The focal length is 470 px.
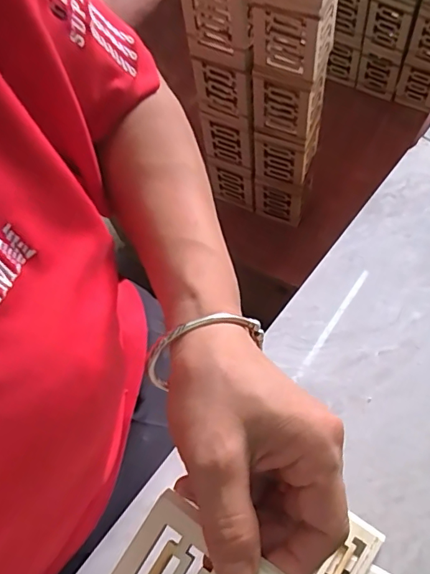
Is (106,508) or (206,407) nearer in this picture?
(206,407)

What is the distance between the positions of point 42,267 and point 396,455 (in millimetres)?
271

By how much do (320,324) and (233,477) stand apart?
23.9 cm

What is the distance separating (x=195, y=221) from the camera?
0.26m

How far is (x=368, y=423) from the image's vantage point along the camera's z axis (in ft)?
1.12

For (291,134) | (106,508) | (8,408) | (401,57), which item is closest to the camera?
(8,408)

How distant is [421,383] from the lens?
1.162ft

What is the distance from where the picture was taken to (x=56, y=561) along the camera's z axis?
30.1cm

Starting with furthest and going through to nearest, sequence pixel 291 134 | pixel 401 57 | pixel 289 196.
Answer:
pixel 401 57
pixel 289 196
pixel 291 134

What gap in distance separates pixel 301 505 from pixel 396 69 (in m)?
0.80

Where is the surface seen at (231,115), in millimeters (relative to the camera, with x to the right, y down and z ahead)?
(28, -206, 619)

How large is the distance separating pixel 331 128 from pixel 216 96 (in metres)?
0.33

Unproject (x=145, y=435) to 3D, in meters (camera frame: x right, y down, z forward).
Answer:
(-0.052, 0.117, 0.365)

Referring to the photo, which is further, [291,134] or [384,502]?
[291,134]

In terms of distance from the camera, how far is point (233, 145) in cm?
65.9

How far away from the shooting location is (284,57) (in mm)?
518

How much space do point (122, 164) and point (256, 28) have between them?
0.990 feet

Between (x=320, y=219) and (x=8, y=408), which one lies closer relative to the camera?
(x=8, y=408)

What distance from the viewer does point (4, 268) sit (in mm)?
218

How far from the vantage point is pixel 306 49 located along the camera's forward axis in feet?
1.63

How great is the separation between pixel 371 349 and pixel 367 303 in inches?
1.75

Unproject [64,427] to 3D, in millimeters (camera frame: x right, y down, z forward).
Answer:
(-70, 69, 232)

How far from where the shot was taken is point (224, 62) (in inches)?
22.05
